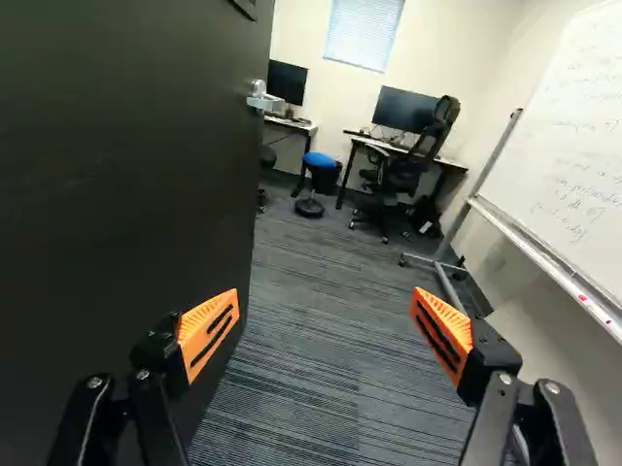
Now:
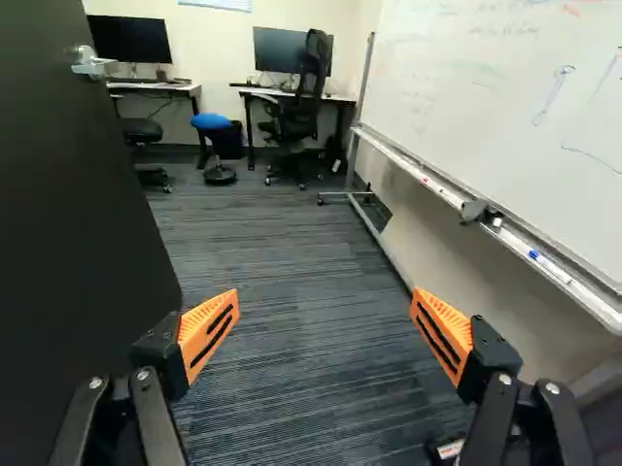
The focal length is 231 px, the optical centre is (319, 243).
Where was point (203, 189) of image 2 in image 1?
[291, 217]
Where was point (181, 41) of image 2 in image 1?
[315, 88]
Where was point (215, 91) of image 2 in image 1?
[328, 134]
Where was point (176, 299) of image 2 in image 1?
[238, 328]
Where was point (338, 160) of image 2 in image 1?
[429, 222]
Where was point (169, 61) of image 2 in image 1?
[300, 103]
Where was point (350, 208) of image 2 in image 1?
[435, 279]
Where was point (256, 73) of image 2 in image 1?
[371, 125]
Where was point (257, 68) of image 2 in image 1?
[373, 121]
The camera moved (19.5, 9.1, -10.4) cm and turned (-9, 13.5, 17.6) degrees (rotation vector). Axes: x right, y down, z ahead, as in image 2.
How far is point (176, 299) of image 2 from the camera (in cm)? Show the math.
In image 1: (238, 328)
Lens distortion: small
Corrected for the turn = (238, 328) rotated by (9, -13.5, -17.6) degrees = (205, 325)
Disparity in x = 205 − 176 = 29 px
Pixels from centre = 205 − 319 = -114 px
Depth = (focal length × move right − pixels from centre × move ahead) / disparity = (231 × 19.5 − (-114) × (-10.4)) / 29 = (4504.5 − 1185.6) / 29 = 3318.9 / 29 = 114.4 cm
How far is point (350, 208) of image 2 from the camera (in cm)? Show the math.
In image 1: (435, 279)
Lens distortion: small
Corrected for the turn = (435, 279) rotated by (9, -13.5, -17.6) degrees = (373, 216)
Disparity in x = 373 − 350 = 23 px
Pixels from centre = 373 − 319 = 54 px
Depth = (focal length × move right − pixels from centre × move ahead) / disparity = (231 × 19.5 − 54 × (-10.4)) / 23 = (4504.5 − (-561.6)) / 23 = 5066.1 / 23 = 220.3 cm
